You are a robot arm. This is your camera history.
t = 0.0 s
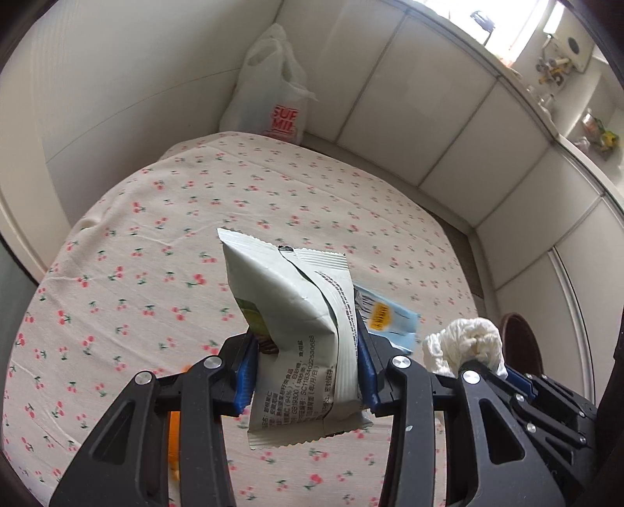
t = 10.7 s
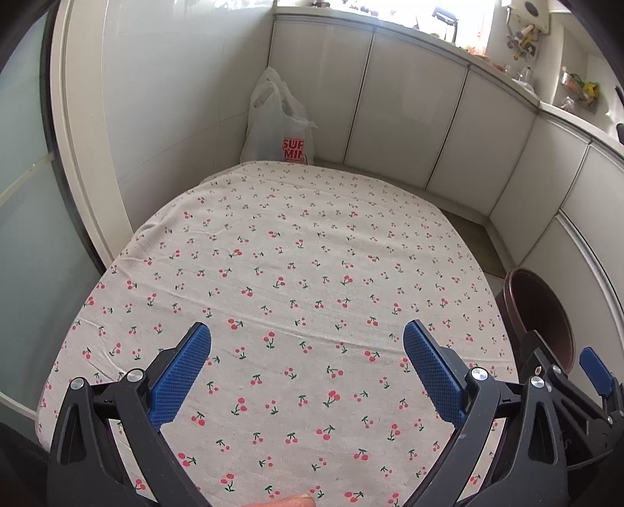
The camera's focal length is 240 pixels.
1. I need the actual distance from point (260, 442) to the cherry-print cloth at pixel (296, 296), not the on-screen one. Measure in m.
0.171 m
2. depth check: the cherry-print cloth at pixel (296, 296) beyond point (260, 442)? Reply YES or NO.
YES
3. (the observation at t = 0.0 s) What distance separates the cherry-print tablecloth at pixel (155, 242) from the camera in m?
0.220 m
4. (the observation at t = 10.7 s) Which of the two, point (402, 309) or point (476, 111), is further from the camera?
point (476, 111)
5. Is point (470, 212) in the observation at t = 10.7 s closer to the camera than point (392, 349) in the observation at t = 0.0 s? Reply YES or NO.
NO
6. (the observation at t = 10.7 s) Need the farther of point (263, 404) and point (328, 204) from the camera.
point (328, 204)
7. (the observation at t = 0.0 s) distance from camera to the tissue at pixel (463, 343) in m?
0.117 m
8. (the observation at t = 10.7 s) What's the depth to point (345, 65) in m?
0.707 m
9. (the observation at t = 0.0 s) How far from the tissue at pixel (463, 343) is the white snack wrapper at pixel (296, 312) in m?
0.110 m
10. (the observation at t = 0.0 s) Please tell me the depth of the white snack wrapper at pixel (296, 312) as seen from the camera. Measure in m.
0.084 m
